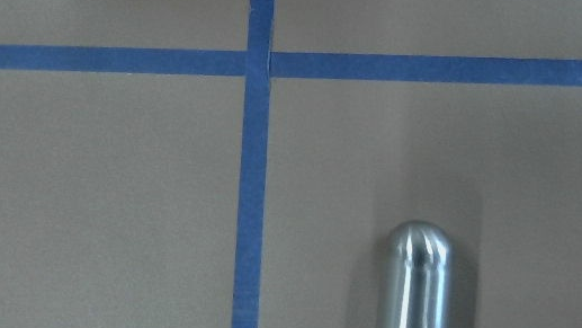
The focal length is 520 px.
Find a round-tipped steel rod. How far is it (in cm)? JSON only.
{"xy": [419, 297], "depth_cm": 17.4}
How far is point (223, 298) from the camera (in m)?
0.196
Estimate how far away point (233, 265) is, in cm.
19.6
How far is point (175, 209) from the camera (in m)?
0.199
